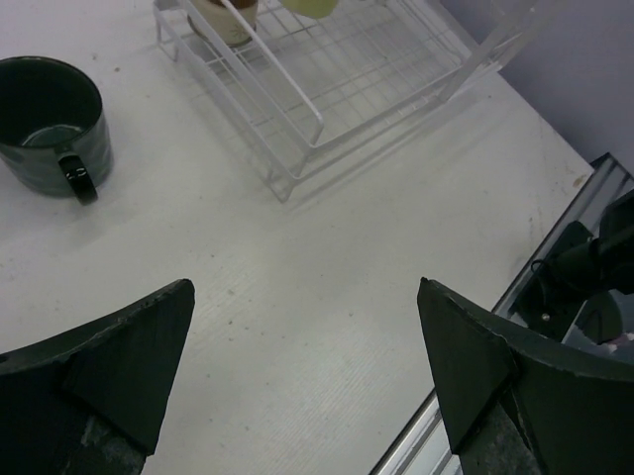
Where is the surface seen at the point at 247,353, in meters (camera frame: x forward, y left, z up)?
(0.358, 0.071, -0.105)

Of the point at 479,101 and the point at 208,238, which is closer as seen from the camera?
the point at 208,238

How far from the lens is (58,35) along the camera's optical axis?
1.388 feet

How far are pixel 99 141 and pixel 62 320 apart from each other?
154 mm

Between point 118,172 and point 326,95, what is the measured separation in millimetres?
276

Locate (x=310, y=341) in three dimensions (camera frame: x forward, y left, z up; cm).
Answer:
(38.1, 1.3, -10.0)

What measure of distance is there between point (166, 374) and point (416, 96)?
15.24 inches

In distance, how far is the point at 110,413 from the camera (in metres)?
0.089

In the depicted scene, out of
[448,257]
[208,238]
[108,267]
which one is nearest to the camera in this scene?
[108,267]

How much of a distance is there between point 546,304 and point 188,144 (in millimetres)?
469

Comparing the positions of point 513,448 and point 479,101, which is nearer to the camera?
point 513,448

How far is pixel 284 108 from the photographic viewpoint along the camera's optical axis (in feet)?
1.587

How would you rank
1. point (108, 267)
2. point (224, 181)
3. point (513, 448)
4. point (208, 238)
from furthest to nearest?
point (224, 181), point (208, 238), point (108, 267), point (513, 448)

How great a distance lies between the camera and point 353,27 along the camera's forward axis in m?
0.585

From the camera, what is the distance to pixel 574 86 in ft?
2.103

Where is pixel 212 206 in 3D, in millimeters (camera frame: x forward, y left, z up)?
(403, 116, 36)

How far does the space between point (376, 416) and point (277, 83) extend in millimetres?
408

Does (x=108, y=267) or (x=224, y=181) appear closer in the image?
(x=108, y=267)

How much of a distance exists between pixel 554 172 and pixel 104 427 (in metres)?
0.685

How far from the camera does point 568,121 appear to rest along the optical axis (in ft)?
2.213

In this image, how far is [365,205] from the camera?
0.466 meters

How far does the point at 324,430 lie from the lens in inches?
13.91

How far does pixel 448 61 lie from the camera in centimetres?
62.7
